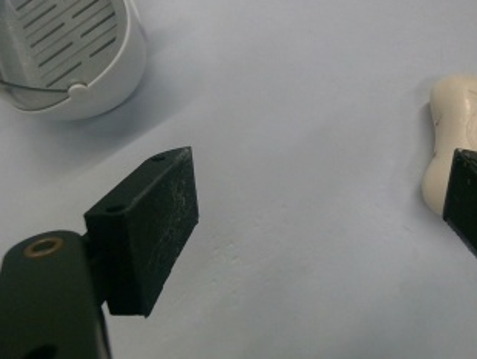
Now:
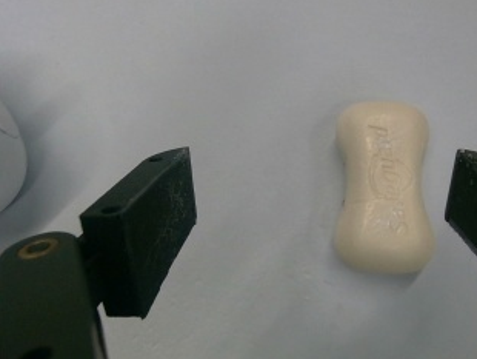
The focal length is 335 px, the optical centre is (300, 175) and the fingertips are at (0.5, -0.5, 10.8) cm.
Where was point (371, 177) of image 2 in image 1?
[469, 132]
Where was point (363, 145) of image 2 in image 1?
[463, 105]
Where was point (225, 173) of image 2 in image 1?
[319, 118]
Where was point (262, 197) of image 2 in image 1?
[352, 145]
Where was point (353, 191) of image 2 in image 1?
[448, 144]
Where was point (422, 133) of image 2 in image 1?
out of view
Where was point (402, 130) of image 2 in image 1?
out of view
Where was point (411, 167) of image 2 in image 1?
out of view
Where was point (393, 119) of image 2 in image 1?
out of view
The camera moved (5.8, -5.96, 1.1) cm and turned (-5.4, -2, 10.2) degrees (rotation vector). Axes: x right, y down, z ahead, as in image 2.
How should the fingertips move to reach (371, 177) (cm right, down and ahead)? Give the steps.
Same point in image 1: (469, 132)
Lens distortion: small
Without the rotation = (469, 132) rotated by (5.4, 2, -10.2) degrees = (474, 67)
Disparity in y = 67 - 177 = -110 px
Pixels from centre = 67 - 175 = -108 px
Depth = (focal length · move down - pixels from centre · move ahead) / disparity = (335 · (-5.96) - (-108) · 1.1) / (-110) = (-1996.6 - (-118.8)) / (-110) = -1877.8 / (-110) = 17.1 cm
Right of the camera = (x - centre x) · depth / focal length = (371 - 300) · 17.1 / 335 = 3.6 cm
Down from the camera = (y - centre y) · depth / focal length = (177 - 175) · 17.1 / 335 = 0.1 cm
Offset = (right, down, depth) - fingertips = (3.6, 0.1, 17.1) - (0.5, -0.5, 10.8) = (3.1, 0.6, 6.3) cm
Between the fingers? no
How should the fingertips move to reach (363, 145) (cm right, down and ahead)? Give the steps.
Same point in image 1: (463, 105)
Lens distortion: small
Without the rotation = (463, 105) rotated by (5.4, 2, -10.2) degrees = (464, 39)
Disparity in y = 39 - 145 = -106 px
Pixels from centre = 39 - 175 = -136 px
Depth = (focal length · move down - pixels from centre · move ahead) / disparity = (335 · (-5.96) - (-136) · 1.1) / (-106) = (-1996.6 - (-149.6)) / (-106) = -1847 / (-106) = 17.4 cm
Right of the camera = (x - centre x) · depth / focal length = (363 - 300) · 17.4 / 335 = 3.3 cm
Down from the camera = (y - centre y) · depth / focal length = (145 - 175) · 17.4 / 335 = -1.6 cm
Offset = (right, down, depth) - fingertips = (3.3, -1.6, 17.4) - (0.5, -0.5, 10.8) = (2.8, -1.1, 6.6) cm
Between the fingers? no
